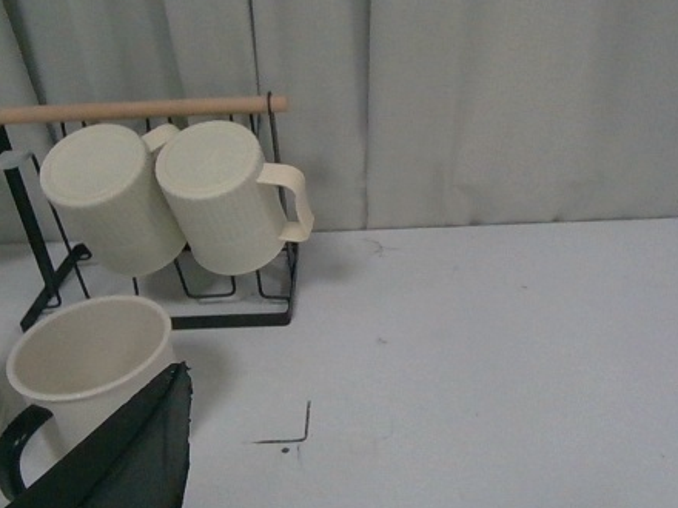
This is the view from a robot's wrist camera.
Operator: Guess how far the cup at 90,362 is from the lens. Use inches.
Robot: about 17.2 in
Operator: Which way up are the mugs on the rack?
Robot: Upside down, tilted
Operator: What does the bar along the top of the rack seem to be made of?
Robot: Light-coloured wood
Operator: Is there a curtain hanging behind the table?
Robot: Yes, a pale grey curtain hangs behind it.
